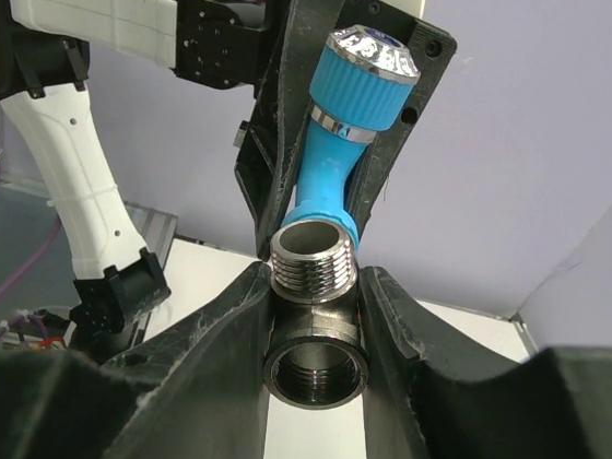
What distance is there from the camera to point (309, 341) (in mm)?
110

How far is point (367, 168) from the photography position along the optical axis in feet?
0.633

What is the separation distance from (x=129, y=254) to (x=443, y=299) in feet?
2.261

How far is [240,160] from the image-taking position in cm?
23.9

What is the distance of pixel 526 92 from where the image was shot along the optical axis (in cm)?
71.4

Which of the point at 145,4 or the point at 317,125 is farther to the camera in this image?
the point at 145,4

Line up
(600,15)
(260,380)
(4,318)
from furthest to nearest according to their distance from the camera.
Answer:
(600,15) > (4,318) > (260,380)

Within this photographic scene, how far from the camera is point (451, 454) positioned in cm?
5.5

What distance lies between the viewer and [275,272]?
0.123 m

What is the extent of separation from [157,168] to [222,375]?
747 millimetres

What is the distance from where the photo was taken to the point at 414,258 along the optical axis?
0.916 m

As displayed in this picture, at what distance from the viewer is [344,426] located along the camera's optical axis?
0.631 metres

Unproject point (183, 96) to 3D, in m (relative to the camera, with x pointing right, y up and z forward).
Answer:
(-0.182, 0.197, 0.702)

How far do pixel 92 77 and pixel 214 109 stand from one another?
177 millimetres

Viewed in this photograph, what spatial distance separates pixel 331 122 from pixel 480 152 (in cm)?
67.4

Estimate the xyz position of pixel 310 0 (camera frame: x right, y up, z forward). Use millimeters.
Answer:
(2, 98, 199)

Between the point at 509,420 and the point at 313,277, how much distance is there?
80mm

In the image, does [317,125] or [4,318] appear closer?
[317,125]

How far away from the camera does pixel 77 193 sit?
18.41 inches

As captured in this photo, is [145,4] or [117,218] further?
[117,218]

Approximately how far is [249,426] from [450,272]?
35.59 inches

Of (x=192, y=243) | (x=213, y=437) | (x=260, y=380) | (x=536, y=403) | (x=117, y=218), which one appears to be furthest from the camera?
(x=192, y=243)

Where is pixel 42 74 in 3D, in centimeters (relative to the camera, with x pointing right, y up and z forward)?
(-23.7, 13.9, 42.6)
